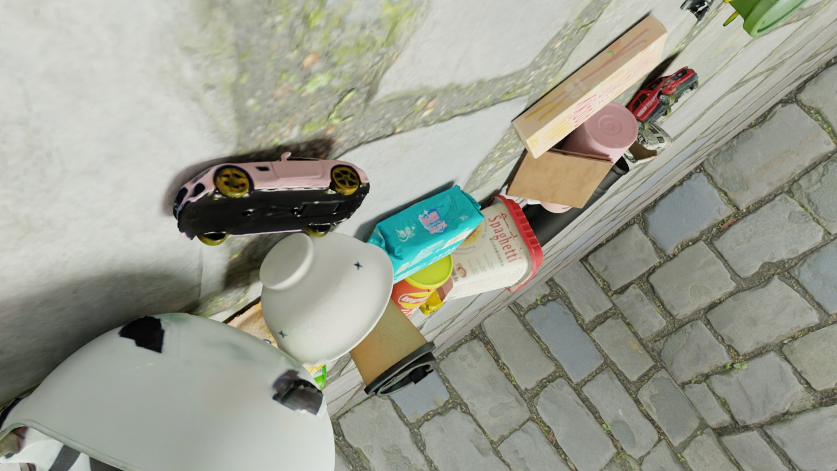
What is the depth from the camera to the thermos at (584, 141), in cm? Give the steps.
Opposite edges: (626, 107), (545, 206)
Physical size across the view: about 16.5 cm
Apparent size = sqrt((626 - 545)^2 + (206 - 107)^2) = 128 px
Focal length: about 600 px
Depth = focal length * physical size / apparent size = 600 * 16.5 / 128 = 77.3 cm
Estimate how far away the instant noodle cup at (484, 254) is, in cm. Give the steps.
Opposite edges: (513, 200), (442, 301)
Physical size across the view: about 16.0 cm
Apparent size = sqrt((513 - 442)^2 + (301 - 200)^2) = 123 px
Depth = focal length * physical size / apparent size = 600 * 16.0 / 123 = 78.0 cm
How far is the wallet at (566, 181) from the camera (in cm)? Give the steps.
Opposite edges: (506, 194), (612, 162)
Physical size across the view: about 13.5 cm
Apparent size = sqrt((612 - 506)^2 + (194 - 162)^2) = 111 px
Depth = focal length * physical size / apparent size = 600 * 13.5 / 111 = 73.0 cm
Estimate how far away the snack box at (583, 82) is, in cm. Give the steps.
Opposite edges: (522, 142), (665, 28)
Physical size across the view: about 18.0 cm
Apparent size = sqrt((665 - 522)^2 + (142 - 28)^2) = 183 px
Depth = focal length * physical size / apparent size = 600 * 18.0 / 183 = 59.0 cm
